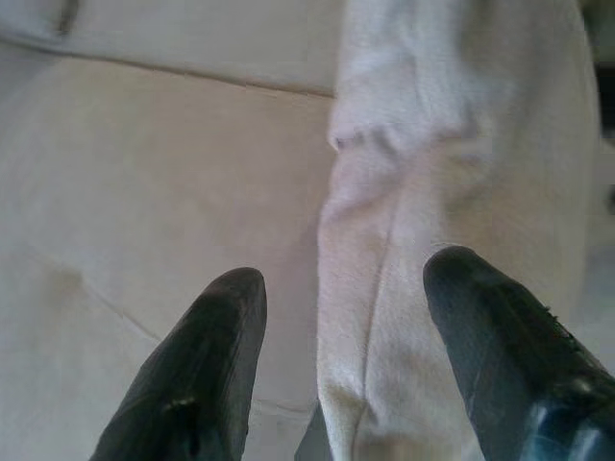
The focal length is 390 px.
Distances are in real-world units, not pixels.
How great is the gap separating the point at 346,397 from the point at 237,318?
0.240 ft

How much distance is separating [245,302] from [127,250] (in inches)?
13.52

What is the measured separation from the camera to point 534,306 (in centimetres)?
7.1

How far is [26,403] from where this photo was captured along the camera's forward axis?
0.388 metres

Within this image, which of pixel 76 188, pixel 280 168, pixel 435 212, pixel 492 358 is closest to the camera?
pixel 492 358

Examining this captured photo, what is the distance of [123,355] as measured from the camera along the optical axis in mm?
354

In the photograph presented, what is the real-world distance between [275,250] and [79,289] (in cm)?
23.8

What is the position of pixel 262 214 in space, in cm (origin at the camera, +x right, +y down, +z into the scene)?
(-3.7, -1.7, 32.2)

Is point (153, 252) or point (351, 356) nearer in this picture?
point (351, 356)

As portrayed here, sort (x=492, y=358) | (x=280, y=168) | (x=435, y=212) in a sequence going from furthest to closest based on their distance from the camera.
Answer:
(x=280, y=168) → (x=435, y=212) → (x=492, y=358)

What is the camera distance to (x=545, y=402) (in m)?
0.060

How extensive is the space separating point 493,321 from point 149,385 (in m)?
0.061

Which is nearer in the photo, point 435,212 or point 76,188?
point 435,212

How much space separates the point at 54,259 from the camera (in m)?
0.434

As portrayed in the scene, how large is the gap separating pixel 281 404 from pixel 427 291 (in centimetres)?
22.8

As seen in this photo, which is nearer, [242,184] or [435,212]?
[435,212]

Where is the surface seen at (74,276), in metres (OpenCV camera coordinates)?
(-0.250, 0.044, 0.411)

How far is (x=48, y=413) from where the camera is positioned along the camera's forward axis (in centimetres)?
37.2

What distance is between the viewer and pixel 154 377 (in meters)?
0.061

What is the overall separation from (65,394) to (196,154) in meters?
0.265

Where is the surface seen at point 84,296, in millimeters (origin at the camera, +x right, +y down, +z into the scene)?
(-230, 63, 396)

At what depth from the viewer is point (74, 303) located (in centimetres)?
40.0

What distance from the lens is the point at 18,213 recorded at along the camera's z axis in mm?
496
